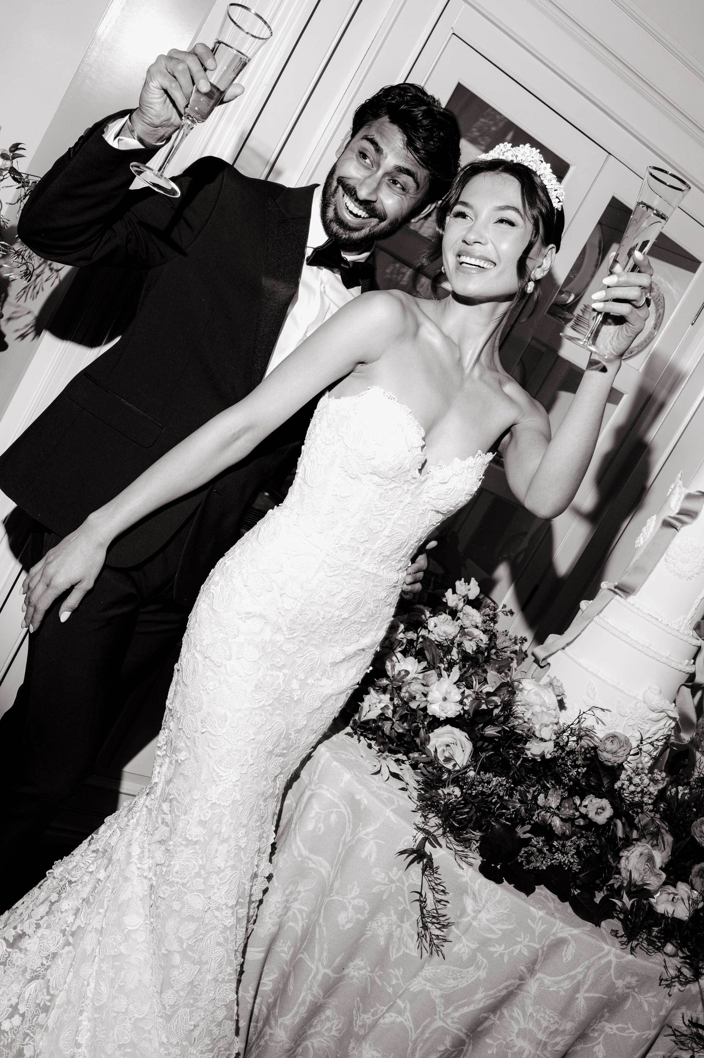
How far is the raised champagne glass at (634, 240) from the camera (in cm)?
108.0
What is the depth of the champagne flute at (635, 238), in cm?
108.0
